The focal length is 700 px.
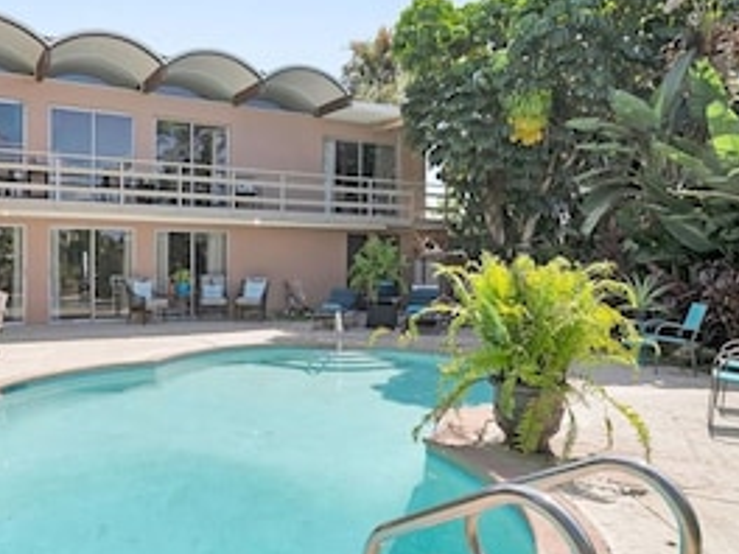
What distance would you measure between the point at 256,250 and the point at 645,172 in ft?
34.6

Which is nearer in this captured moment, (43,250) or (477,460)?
(477,460)

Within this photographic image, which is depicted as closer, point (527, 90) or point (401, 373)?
point (401, 373)

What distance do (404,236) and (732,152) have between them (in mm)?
13158

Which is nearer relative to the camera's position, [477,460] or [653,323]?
[477,460]

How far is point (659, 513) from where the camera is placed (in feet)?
16.5

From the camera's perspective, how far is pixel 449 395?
6010mm

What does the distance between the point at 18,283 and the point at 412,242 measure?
1225 centimetres

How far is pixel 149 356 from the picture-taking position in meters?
11.6

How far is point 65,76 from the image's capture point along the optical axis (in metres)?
16.6

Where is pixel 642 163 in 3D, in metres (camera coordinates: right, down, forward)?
(4.63, -2.03, 13.29)

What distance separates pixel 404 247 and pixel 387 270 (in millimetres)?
3240

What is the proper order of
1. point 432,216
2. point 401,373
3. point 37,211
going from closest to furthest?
point 401,373 → point 37,211 → point 432,216

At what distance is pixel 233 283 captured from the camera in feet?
63.5

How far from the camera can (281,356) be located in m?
13.3

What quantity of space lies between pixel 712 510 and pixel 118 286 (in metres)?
15.2

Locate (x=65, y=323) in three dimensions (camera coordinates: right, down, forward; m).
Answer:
(-7.50, 1.11, 16.17)

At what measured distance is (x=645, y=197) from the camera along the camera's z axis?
518 inches

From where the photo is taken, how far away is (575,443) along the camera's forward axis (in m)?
6.81

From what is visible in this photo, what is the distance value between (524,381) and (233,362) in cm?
773

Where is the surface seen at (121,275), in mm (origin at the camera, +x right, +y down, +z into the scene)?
(-6597, -58, 17585)

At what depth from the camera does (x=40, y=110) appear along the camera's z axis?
16.2 m

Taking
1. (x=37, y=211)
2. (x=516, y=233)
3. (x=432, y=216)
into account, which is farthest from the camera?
(x=432, y=216)
